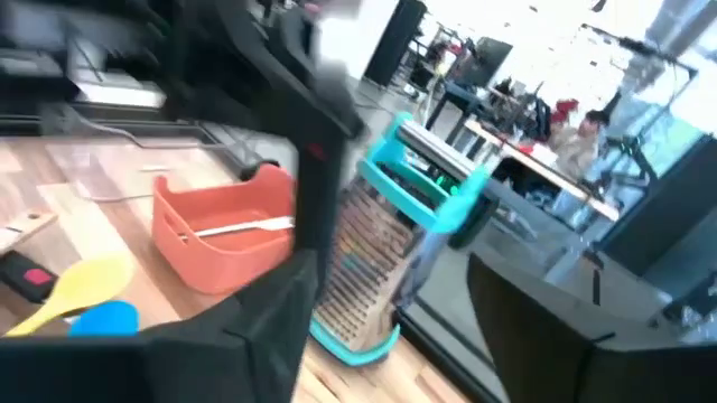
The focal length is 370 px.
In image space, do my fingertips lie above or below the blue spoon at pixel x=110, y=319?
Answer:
Above
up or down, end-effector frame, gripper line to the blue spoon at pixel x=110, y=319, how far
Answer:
Down by 14.4 centimetres
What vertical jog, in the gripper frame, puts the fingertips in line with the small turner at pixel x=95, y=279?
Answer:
Down by 11.8 centimetres
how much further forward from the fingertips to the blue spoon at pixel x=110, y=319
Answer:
Roughly 15.6 centimetres
